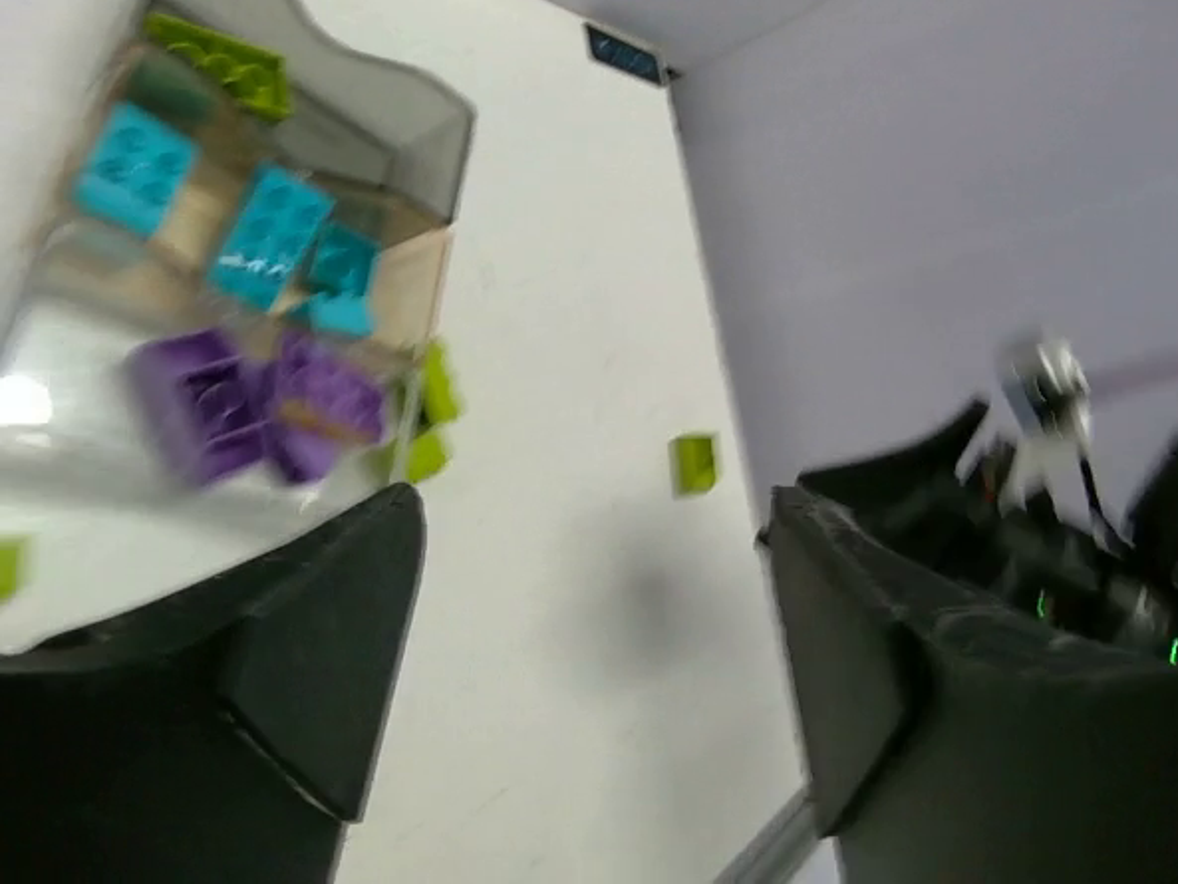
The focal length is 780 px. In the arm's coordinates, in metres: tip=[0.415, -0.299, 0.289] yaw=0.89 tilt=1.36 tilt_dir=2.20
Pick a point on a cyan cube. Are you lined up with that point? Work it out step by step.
Cyan cube: pixel (130, 179)
Going straight down, the gripper lands at: (94, 601)
Gap right in the picture ≈ -0.036 m (measured in the arm's xy plane; from this camera angle, the point appears right of the landing spot)
Gap up in the picture ≈ 0.161 m
Picture right, in the arm's axes = (cos(yaw), sin(yaw)) = (cos(0.89), sin(0.89)) = (0.629, 0.777)
Picture up, in the arm's axes = (-sin(yaw), cos(yaw)) = (-0.777, 0.629)
Move = gap right × picture right + gap up × picture up = -0.036 × (0.629, 0.777) + 0.161 × (-0.777, 0.629) = (-0.148, 0.073) m
Goal = tip + move = (0.415, -0.299) + (-0.148, 0.073) = (0.267, -0.226) m
Length of the move = √((-0.148)² + 0.073²) = 0.165 m
Lined up (within 0.02 m)? 0.165 ≥ 0.02, so no
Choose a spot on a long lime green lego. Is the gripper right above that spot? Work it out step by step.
Long lime green lego: pixel (249, 70)
Going straight down, the gripper lands at: (94, 601)
Gap right in the picture ≈ 0.001 m
Gap up in the picture ≈ 0.251 m
Picture right, in the arm's axes = (cos(yaw), sin(yaw)) = (cos(0.89), sin(0.89)) = (0.629, 0.777)
Picture up, in the arm's axes = (-sin(yaw), cos(yaw)) = (-0.777, 0.629)
Move = gap right × picture right + gap up × picture up = 0.001 × (0.629, 0.777) + 0.251 × (-0.777, 0.629) = (-0.194, 0.159) m
Goal = tip + move = (0.415, -0.299) + (-0.194, 0.159) = (0.221, -0.140) m
Length of the move = √((-0.194)² + 0.159²) = 0.251 m
Lined up (within 0.02 m)? 0.251 ≥ 0.02, so no
